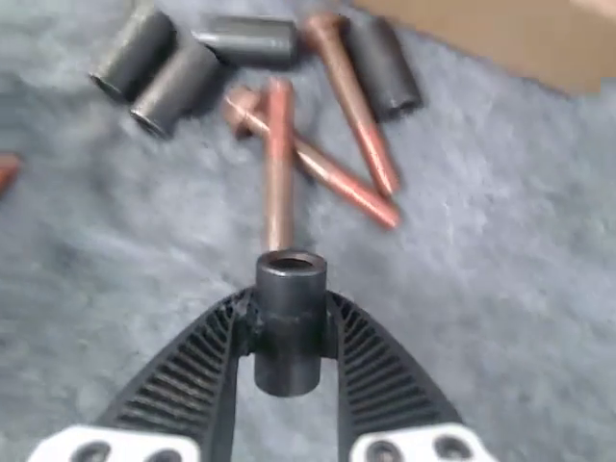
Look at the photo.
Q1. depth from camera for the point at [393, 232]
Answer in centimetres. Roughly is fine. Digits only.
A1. 16

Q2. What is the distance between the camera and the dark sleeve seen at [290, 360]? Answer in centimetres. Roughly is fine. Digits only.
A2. 11

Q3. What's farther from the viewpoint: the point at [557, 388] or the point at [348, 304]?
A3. point at [557, 388]

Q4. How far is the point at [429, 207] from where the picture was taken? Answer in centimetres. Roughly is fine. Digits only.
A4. 16

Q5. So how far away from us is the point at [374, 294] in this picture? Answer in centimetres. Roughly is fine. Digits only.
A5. 16

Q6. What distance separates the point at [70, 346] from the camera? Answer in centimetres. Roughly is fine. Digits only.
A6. 16

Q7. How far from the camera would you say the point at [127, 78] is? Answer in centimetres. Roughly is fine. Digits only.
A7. 17

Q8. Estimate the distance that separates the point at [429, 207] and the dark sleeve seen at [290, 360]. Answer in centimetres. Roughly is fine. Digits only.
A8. 8

